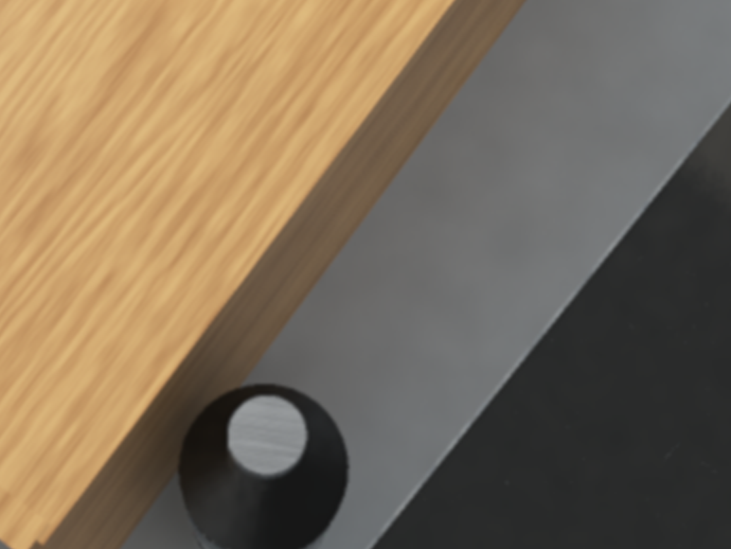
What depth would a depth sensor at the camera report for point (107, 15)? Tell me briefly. Looks like 79.9cm.
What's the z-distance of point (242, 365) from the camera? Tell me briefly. I'd say 98.7cm.
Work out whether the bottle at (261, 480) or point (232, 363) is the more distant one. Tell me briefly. It would be point (232, 363).
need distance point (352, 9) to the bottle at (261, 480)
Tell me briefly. The distance is about 20.3cm.
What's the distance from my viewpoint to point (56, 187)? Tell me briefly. I'd say 78.1cm.
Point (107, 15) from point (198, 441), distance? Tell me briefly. approx 18.9cm
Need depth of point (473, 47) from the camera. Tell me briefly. It's 100.7cm away.
